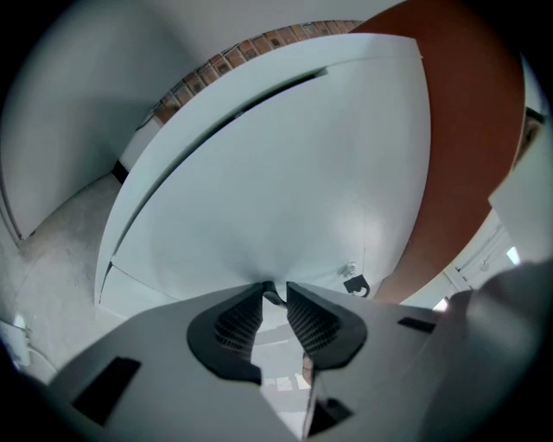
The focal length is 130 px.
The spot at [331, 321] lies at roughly 57 millimetres from the camera.
